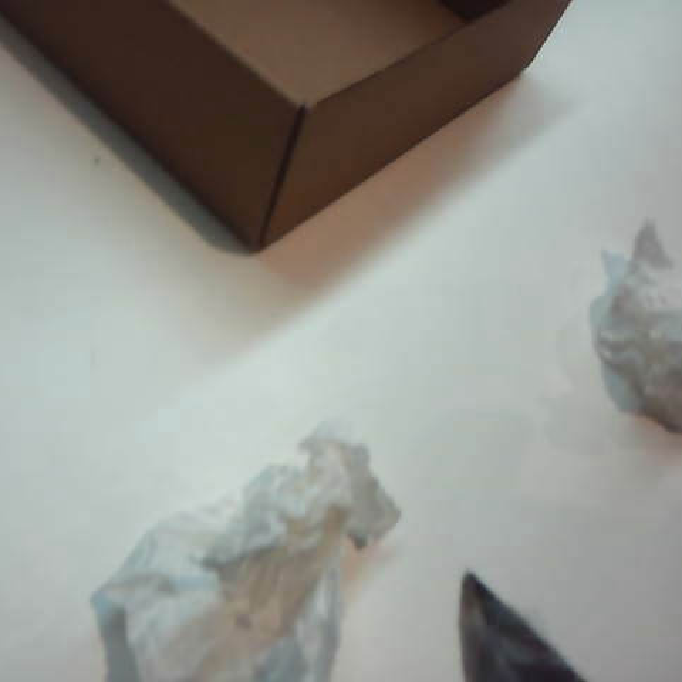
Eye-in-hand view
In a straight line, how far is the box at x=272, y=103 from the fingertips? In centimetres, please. The box at x=272, y=103 is 13.9 centimeters away.
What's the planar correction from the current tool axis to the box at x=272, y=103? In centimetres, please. Go 1.1 centimeters to the right and 5.0 centimeters up.
